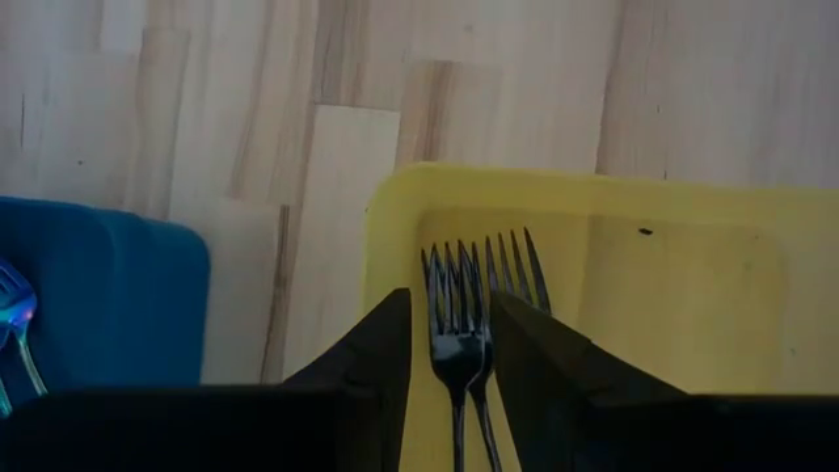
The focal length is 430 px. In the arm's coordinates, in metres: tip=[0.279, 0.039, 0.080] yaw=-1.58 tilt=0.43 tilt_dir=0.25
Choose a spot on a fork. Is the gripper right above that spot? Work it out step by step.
Fork: at (455, 327)
Going straight down, the gripper lands at: (467, 295)
Error right in the image ≈ -0.006 m
Error up in the image ≈ -0.014 m
Image right, in the arm's axes = (cos(yaw), sin(yaw)) = (cos(-1.58), sin(-1.58)) = (-0.009, -1.000)
Image up, in the arm's axes = (-sin(yaw), cos(yaw)) = (1.000, -0.009)
Move = error right × image right + error up × image up = -0.006 × (-0.009, -1.000) + (-0.014) × (1.000, -0.009) = (-0.014, 0.006) m
New position = tip + move = (0.279, 0.039) + (-0.014, 0.006) = (0.265, 0.045) m
Length of the move = √((-0.014)² + 0.006²) = 0.015 m
Lined up (within 0.02 m)? 0.015 < 0.02, so yes
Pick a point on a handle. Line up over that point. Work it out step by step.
Handle: at (33, 373)
Going straight down, the gripper lands at: (467, 295)
Error right in the image ≈ -0.226 m
Error up in the image ≈ -0.041 m
Image right, in the arm's axes = (cos(yaw), sin(yaw)) = (cos(-1.58), sin(-1.58)) = (-0.009, -1.000)
Image up, in the arm's axes = (-sin(yaw), cos(yaw)) = (1.000, -0.009)
Move = error right × image right + error up × image up = -0.226 × (-0.009, -1.000) + (-0.041) × (1.000, -0.009) = (-0.039, 0.226) m
New position = tip + move = (0.279, 0.039) + (-0.039, 0.226) = (0.240, 0.265) m
Length of the move = √((-0.039)² + 0.226²) = 0.229 m
Lined up already (within 0.02 m)? 0.229 ≥ 0.02, so no
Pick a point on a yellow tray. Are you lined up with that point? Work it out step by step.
Yellow tray: at (703, 299)
Going straight down, the gripper lands at: (467, 295)
Error right in the image ≈ 0.106 m
Error up in the image ≈ -0.003 m
Image right, in the arm's axes = (cos(yaw), sin(yaw)) = (cos(-1.58), sin(-1.58)) = (-0.009, -1.000)
Image up, in the arm's axes = (-sin(yaw), cos(yaw)) = (1.000, -0.009)
Move = error right × image right + error up × image up = 0.106 × (-0.009, -1.000) + (-0.003) × (1.000, -0.009) = (-0.004, -0.106) m
New position = tip + move = (0.279, 0.039) + (-0.004, -0.106) = (0.275, -0.067) m
Length of the move = √((-0.004)² + (-0.106)²) = 0.106 m
Lined up (within 0.02 m)? 0.106 ≥ 0.02, so no
